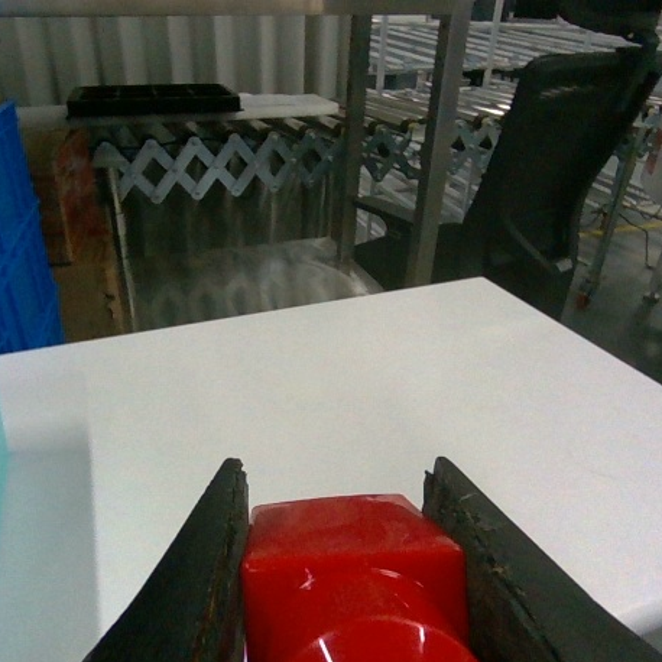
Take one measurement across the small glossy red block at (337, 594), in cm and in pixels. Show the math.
True size ~ 3.1 cm
Opposite edges: (244, 594), (464, 594)
Size in pixels = 464 - 244 = 220 px
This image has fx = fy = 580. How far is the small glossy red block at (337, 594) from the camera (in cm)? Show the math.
Depth = focal length * true size / size in pixels = 580 * 3.1 / 220 = 8.2 cm
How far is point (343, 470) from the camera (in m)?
0.501
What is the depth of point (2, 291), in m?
0.730
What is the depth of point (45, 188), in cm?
100.5
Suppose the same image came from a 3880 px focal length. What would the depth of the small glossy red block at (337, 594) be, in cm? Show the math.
Depth = focal length * true size / size in pixels = 3880 * 3.1 / 220 = 54.7 cm
